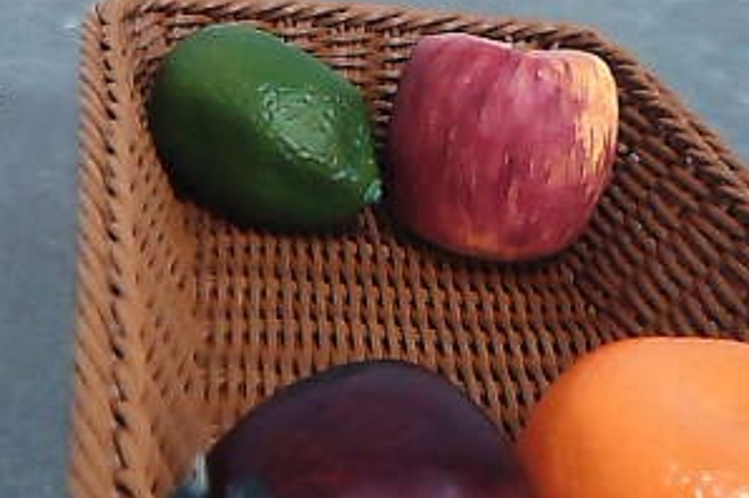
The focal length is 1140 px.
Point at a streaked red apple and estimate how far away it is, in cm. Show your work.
Location: (501, 142)
Opposite edges: (388, 133), (612, 166)
Size in the image = √((612 − 388)² + (166 − 133)²) = 226 px
Actual size ≈ 6.8 cm
Depth = focal length × actual size ÷ size in the image = 1140 × 6.8 ÷ 226 = 34.3 cm
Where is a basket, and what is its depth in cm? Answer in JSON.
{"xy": [204, 313], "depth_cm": 33.7}
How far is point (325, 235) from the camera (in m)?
0.379
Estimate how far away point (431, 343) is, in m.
0.337
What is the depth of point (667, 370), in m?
0.241
